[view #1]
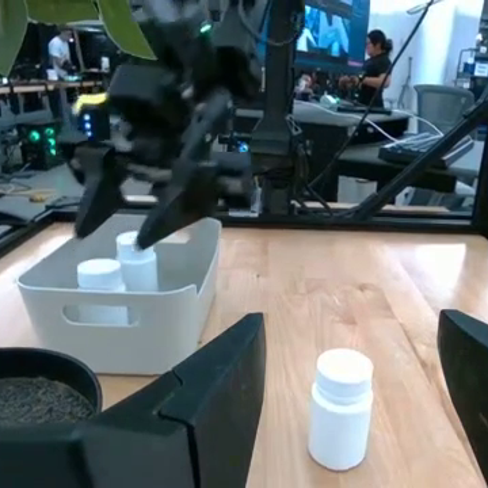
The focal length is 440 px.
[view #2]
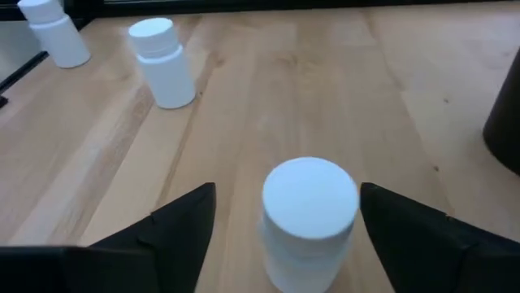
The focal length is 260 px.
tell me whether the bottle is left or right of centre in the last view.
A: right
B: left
B
